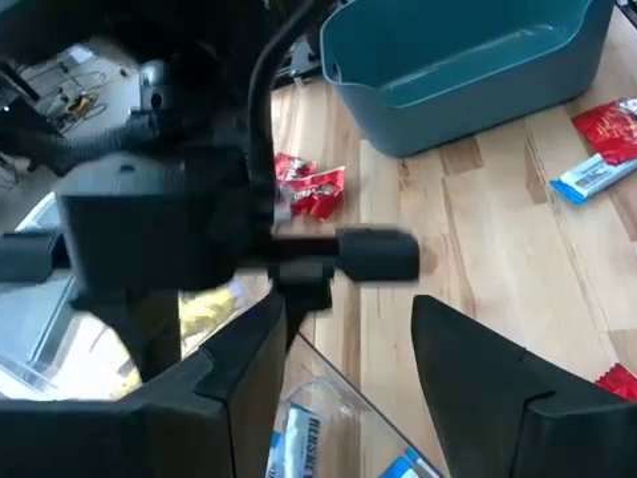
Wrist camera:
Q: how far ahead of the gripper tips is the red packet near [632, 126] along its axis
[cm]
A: 29.4 centimetres
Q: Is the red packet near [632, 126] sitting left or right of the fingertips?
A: right
